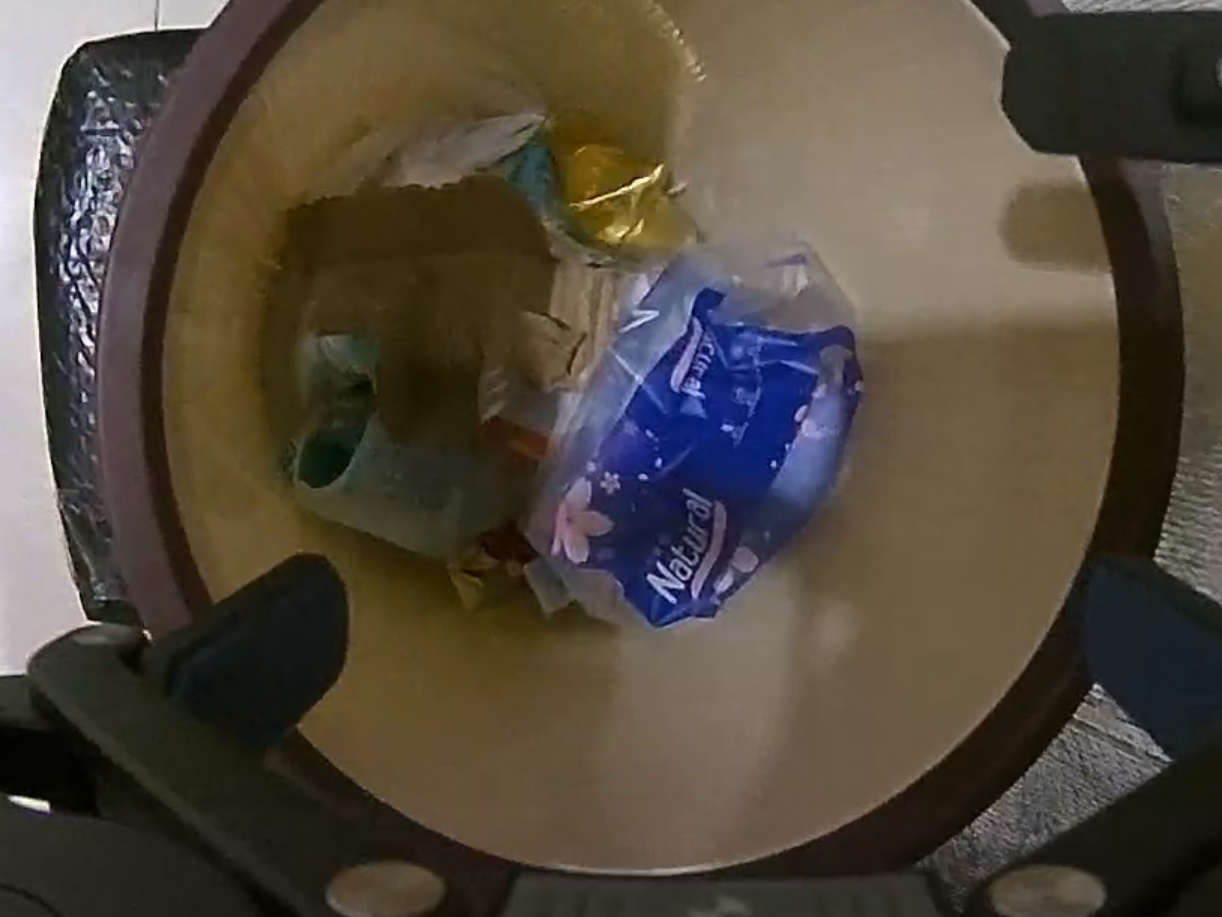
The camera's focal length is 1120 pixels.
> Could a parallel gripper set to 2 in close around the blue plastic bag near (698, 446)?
No
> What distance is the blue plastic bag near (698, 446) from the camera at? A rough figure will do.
Depth: 37 cm.
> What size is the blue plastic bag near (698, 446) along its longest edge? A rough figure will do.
It's about 14 cm long.
